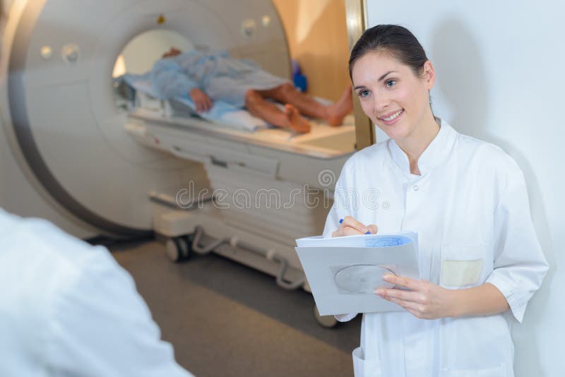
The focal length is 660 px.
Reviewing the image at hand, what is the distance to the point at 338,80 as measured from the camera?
158 inches

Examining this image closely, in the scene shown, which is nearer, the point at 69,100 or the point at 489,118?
the point at 489,118

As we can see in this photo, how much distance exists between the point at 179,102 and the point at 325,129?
93 cm

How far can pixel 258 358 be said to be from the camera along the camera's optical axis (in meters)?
2.46

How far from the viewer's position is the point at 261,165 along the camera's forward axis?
2760mm

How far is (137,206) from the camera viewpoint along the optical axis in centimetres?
379

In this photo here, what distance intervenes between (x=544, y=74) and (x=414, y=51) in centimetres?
26

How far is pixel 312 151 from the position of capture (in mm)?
2535

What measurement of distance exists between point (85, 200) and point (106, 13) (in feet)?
3.35

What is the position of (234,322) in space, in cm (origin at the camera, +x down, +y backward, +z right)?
(57, -279, -20)

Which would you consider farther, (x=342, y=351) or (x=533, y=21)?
(x=342, y=351)

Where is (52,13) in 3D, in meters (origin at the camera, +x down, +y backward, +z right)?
(-0.90, -3.36, -1.18)

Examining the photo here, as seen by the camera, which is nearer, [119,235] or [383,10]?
[383,10]

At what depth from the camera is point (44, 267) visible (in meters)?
0.65

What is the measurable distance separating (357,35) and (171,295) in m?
1.89

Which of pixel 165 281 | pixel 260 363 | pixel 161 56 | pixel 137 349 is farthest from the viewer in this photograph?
pixel 161 56

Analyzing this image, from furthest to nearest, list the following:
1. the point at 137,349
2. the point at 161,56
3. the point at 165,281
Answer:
the point at 161,56 → the point at 165,281 → the point at 137,349

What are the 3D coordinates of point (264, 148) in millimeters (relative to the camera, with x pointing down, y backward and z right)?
(-167, -2740, -75)

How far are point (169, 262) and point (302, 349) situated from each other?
1.27 metres

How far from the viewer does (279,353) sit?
2.48 m

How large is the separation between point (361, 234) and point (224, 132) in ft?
6.06

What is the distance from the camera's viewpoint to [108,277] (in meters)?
0.65

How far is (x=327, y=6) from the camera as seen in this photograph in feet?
13.0
